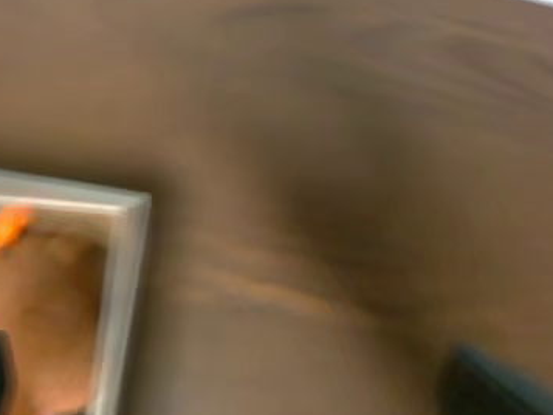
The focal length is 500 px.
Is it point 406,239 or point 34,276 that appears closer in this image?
point 34,276

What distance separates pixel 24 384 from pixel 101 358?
0.043 m

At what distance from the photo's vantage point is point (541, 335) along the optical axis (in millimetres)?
407

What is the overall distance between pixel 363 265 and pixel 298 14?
23.8 centimetres

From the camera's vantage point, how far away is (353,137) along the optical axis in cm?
43.5

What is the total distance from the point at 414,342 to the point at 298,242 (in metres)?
0.112

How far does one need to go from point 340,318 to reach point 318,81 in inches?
8.02

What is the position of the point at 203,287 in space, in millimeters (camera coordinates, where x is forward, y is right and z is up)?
(371, -54, -59)

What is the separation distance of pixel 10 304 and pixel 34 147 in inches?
6.48

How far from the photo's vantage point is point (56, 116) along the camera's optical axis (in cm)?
39.2

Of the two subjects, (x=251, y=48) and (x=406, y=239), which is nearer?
(x=406, y=239)

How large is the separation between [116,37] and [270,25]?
13.9 centimetres

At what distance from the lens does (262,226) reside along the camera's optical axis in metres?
0.394

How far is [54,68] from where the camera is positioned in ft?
1.331

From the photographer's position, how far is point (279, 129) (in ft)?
1.393

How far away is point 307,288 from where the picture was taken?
38.5 centimetres

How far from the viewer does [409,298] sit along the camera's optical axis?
1.303 ft

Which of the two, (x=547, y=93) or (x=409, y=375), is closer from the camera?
(x=409, y=375)

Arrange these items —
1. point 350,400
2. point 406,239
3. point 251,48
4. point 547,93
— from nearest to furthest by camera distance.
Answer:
1. point 350,400
2. point 406,239
3. point 251,48
4. point 547,93

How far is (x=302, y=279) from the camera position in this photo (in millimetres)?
386

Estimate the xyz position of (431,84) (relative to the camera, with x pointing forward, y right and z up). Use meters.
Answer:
(0.466, 0.138, 0.111)

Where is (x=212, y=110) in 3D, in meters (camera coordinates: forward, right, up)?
(0.419, -0.054, 0.082)

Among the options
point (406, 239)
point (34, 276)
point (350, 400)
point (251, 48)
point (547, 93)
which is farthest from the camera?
point (547, 93)
